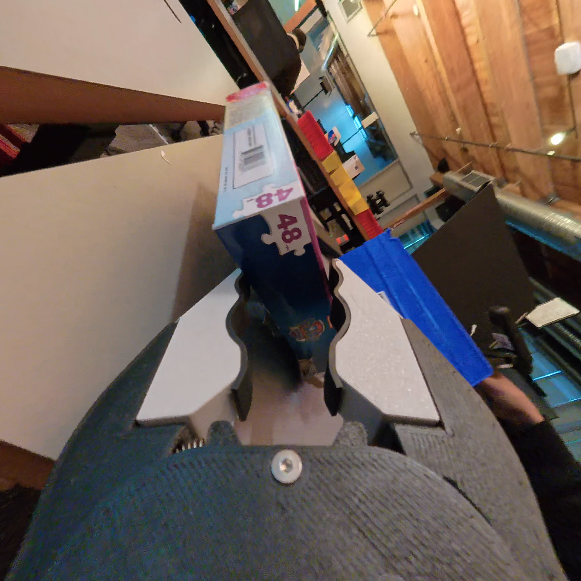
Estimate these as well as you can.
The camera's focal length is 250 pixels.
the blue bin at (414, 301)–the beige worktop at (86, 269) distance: 0.230 metres
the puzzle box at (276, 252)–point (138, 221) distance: 0.106 metres
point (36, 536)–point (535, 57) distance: 5.310 metres
